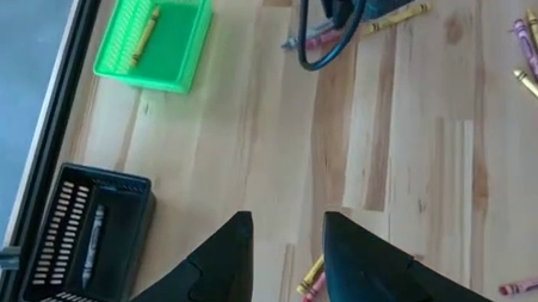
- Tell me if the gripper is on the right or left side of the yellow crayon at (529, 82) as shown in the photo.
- left
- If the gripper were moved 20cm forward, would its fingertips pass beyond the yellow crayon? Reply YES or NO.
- NO
